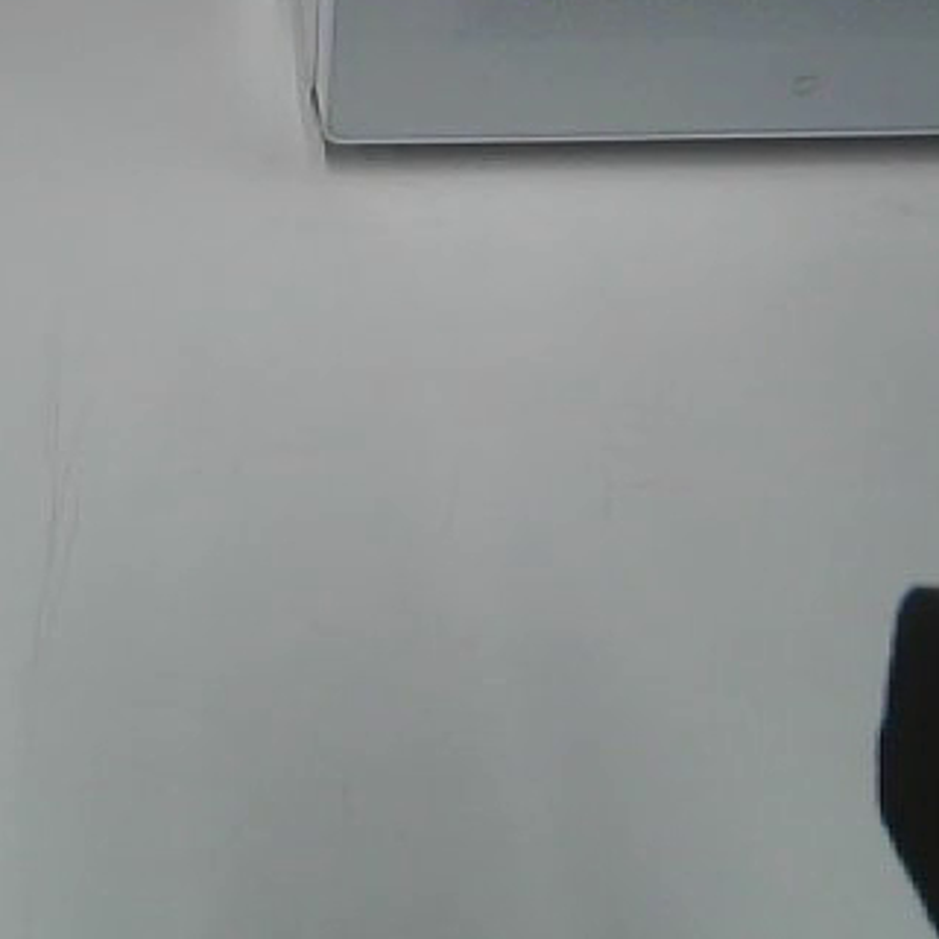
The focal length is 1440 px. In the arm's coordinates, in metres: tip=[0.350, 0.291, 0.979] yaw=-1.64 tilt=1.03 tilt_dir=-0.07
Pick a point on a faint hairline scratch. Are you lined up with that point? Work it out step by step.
Faint hairline scratch: pixel (59, 504)
Spot straight below the gripper: below the image
Offset right in the image ≈ -0.070 m
Offset up in the image ≈ 0.184 m
Image right, in the arm's axes = (cos(yaw), sin(yaw)) = (cos(-1.64), sin(-1.64)) = (-0.069, -0.998)
Image up, in the arm's axes = (-sin(yaw), cos(yaw)) = (0.998, -0.069)
Move = offset right · image right + offset up · image up = -0.070 · (-0.069, -0.998) + 0.184 · (0.998, -0.069) = (0.188, 0.057) m
Target = tip + move = (0.350, 0.291) + (0.188, 0.057) = (0.538, 0.348) m
Distance to move = √(0.188² + 0.057²) = 0.196 m
Lined up (within 0.02 m)? 0.196 ≥ 0.02, so no
